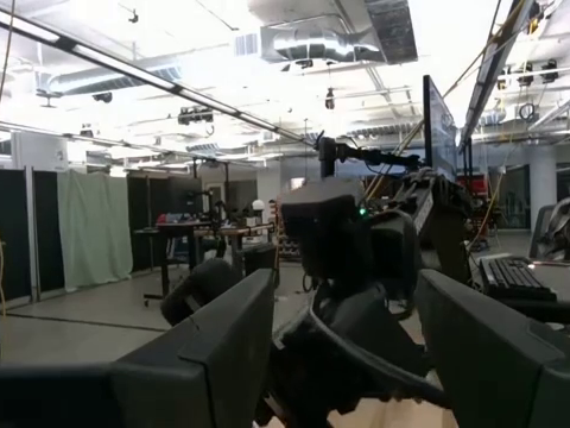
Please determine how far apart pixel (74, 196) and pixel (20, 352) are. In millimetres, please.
2283mm
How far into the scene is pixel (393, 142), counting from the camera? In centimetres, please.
532.0cm
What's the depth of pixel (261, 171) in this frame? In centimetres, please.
555.3cm
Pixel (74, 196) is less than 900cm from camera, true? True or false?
true
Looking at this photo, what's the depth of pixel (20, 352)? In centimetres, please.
312.5cm
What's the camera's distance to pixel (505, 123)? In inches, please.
185.4in
